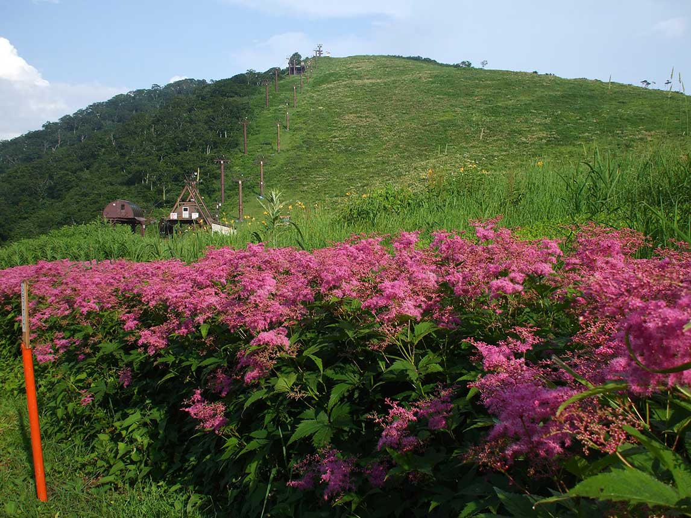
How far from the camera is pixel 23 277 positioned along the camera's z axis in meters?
6.90

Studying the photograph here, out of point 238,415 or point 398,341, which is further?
point 238,415

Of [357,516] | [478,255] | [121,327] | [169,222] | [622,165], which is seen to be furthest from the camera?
[169,222]

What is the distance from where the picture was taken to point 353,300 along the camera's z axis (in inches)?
107

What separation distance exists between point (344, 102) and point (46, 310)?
70.0 meters

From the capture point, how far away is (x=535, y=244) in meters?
2.84

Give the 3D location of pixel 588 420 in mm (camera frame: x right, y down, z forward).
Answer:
(524, 347, 1049)

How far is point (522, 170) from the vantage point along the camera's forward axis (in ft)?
33.3

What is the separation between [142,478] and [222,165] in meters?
40.3

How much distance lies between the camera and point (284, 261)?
3428mm

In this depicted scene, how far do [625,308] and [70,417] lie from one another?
16.7ft

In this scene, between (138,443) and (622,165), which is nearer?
(138,443)

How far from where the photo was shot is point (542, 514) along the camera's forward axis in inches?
45.9

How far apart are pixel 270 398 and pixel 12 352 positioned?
243 inches

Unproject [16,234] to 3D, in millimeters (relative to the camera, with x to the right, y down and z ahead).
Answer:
(-33495, -2487, 49625)

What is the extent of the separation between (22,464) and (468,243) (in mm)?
4360

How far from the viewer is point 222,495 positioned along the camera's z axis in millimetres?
3191

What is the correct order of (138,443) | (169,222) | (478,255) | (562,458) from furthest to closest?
(169,222)
(138,443)
(478,255)
(562,458)

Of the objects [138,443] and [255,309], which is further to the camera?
[138,443]

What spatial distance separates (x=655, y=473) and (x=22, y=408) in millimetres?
6268

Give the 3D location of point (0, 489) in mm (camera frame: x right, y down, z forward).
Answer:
(-2797, 1874, 3949)

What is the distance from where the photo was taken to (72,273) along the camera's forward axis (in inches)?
229

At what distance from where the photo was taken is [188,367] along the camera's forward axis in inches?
145
